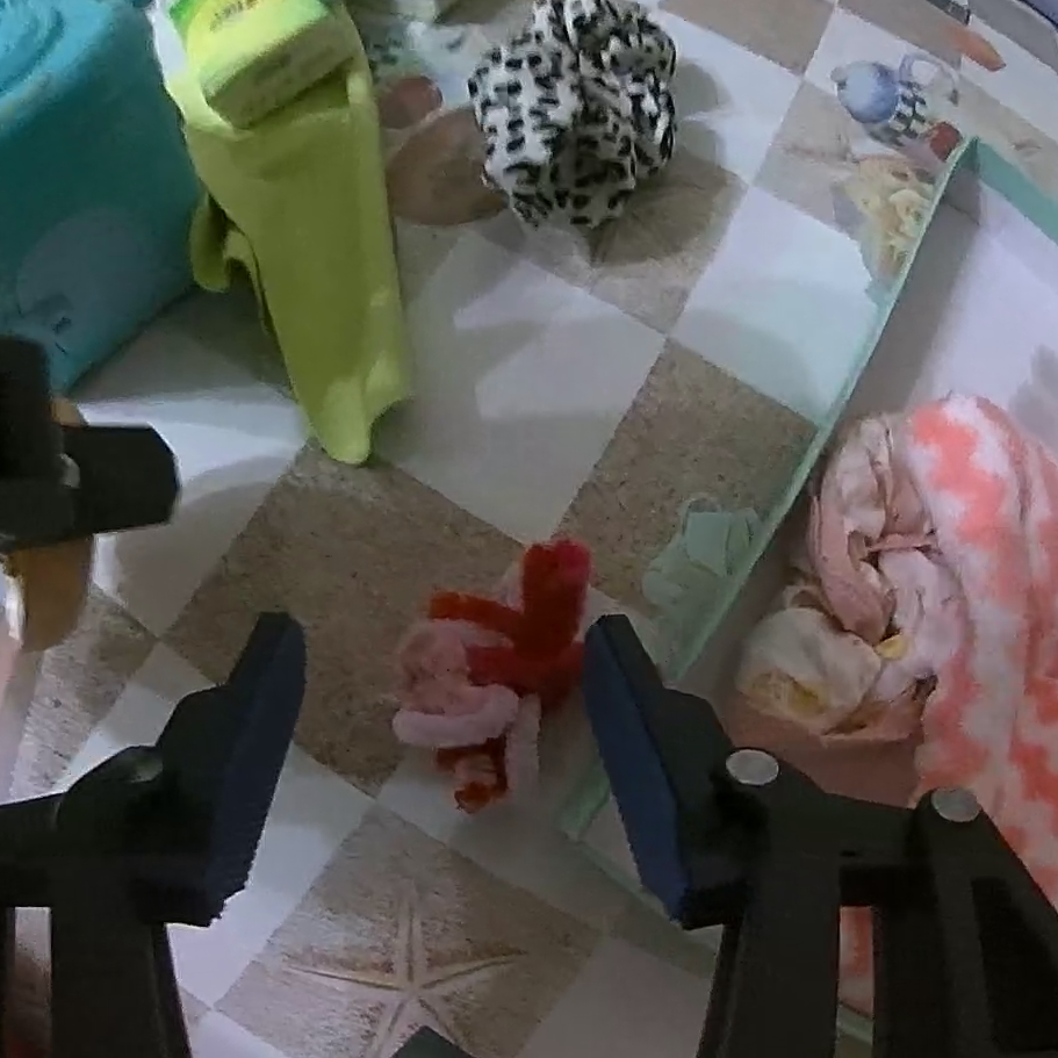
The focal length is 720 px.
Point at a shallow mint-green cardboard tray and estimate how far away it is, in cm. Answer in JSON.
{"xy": [976, 159], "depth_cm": 16.8}
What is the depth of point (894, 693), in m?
0.120
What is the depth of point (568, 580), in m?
0.142
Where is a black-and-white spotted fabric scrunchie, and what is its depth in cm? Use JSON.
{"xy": [575, 107], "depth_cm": 15.4}
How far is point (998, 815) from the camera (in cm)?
9.2
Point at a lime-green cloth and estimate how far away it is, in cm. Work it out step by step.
Position in the image: (292, 211)
Endpoints: (194, 277), (393, 251)
Size in pixels = sqrt((393 - 194)^2 + (277 - 251)^2) = 201 px
Physical size: about 5.0 cm
Depth = focal length * physical size / size in pixels = 720 * 5.0 / 201 = 17.9 cm
